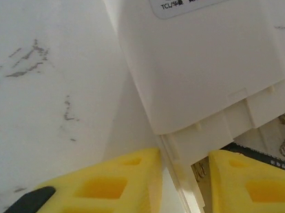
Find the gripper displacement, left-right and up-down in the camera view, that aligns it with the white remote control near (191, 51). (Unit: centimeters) 0.1 cm to the right and 3.9 cm up
